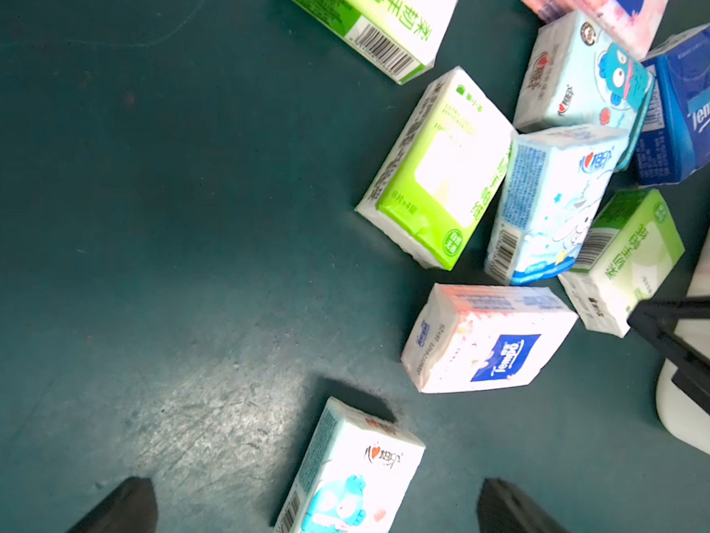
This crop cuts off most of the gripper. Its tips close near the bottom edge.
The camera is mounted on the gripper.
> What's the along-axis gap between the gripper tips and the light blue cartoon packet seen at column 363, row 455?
~0.063 metres
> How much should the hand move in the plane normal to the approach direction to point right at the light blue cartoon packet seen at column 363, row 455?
0.020 metres to the right and 0.056 metres down
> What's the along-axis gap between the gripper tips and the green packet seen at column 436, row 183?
~0.109 metres
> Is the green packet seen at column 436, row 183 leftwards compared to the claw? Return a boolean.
False
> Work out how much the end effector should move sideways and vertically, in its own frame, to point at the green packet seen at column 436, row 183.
0.053 metres to the right and 0.054 metres up
